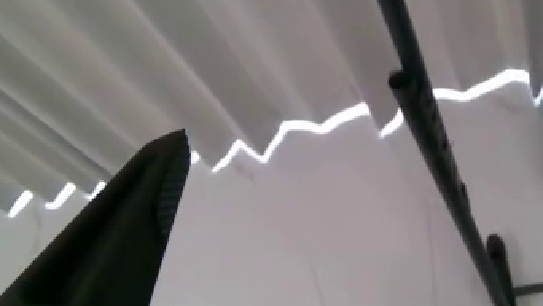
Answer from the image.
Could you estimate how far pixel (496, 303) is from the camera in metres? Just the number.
0.85

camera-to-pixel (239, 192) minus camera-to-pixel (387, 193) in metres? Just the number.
0.23

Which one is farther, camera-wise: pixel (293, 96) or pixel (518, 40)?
pixel (293, 96)

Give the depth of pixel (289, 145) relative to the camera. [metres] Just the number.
1.52

